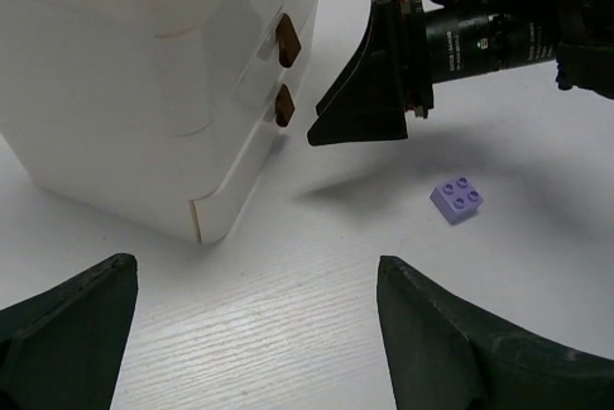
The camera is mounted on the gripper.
I want to know the distance between the gripper fingertips and the purple lego. -> approximately 337 mm
